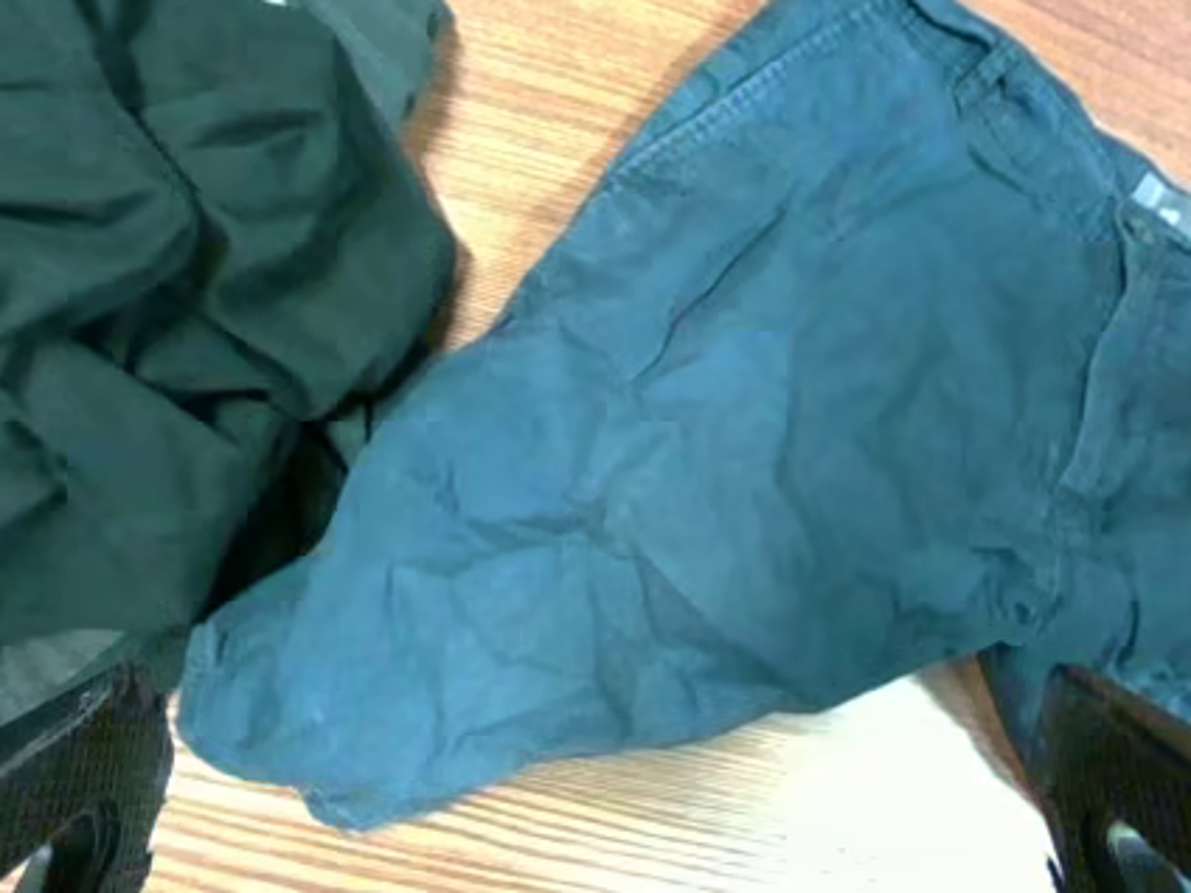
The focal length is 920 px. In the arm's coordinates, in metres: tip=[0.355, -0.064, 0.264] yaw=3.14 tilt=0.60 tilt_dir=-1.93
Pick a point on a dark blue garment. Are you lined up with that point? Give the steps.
Dark blue garment: pixel (908, 400)
Spot straight below the gripper: (452, 552)
Error right in the image ≈ 0.188 m
Error up in the image ≈ 0.059 m
Image right, in the arm's axes = (cos(yaw), sin(yaw)) = (cos(3.14), sin(3.14)) = (-1.000, 0.002)
Image up, in the arm's axes = (-sin(yaw), cos(yaw)) = (-0.002, -1.000)
Move = error right × image right + error up × image up = 0.188 × (-1.000, 0.002) + 0.059 × (-0.002, -1.000) = (-0.188, -0.059) m
New position = tip + move = (0.355, -0.064) + (-0.188, -0.059) = (0.167, -0.123) m
Length of the move = √((-0.188)² + (-0.059)²) = 0.197 m
Lined up (within 0.02 m)? 0.197 ≥ 0.02, so no
